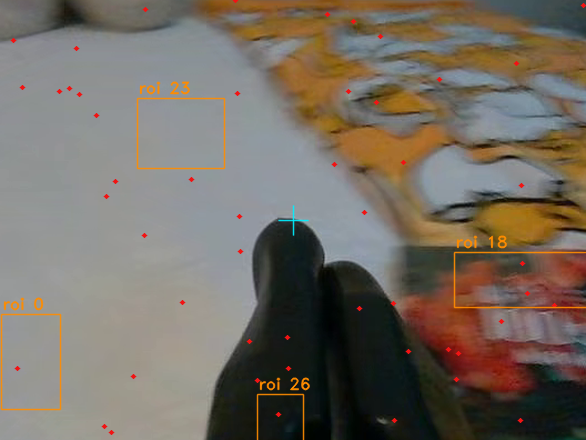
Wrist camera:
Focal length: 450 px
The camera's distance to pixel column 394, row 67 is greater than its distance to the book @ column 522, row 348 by 465 mm.
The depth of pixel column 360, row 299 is 77 mm.
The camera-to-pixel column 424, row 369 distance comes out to 68 mm.
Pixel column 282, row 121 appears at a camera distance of 555 mm.
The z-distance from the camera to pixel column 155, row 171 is 443 mm.
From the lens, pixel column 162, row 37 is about 856 mm away.
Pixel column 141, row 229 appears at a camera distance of 366 mm.
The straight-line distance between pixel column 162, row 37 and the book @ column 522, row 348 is 819 mm.
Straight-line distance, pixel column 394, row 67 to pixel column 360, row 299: 706 mm.
